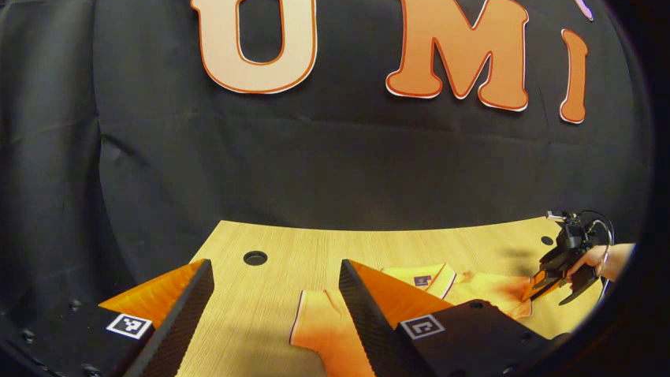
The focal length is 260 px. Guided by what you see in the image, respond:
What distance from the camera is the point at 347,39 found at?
432mm

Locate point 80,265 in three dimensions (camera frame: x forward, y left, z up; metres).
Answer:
(0.377, 0.631, -0.274)

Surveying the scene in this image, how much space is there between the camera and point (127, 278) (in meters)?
0.564

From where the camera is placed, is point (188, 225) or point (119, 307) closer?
point (119, 307)

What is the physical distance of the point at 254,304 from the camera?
43.5 centimetres

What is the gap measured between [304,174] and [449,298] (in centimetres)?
47.9

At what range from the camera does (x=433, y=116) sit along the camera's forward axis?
0.519 meters

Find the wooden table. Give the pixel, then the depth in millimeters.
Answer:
(246, 308), 422 millimeters

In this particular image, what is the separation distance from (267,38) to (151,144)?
42.3 centimetres

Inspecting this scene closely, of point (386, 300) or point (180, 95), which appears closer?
point (386, 300)

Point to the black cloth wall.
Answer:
(25, 103)

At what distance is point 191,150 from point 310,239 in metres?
0.419

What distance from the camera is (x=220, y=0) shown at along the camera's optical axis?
14.96 inches

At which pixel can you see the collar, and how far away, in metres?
[423,277], 0.526 metres

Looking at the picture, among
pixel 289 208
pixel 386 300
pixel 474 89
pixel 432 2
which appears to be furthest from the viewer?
pixel 289 208

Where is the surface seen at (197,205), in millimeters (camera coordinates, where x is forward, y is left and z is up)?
(645, 388, -65)

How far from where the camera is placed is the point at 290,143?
22.80 inches

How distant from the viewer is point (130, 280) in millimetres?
579

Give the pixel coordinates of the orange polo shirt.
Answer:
(474,289)

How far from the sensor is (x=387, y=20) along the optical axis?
398 mm

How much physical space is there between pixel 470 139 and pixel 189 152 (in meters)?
0.713
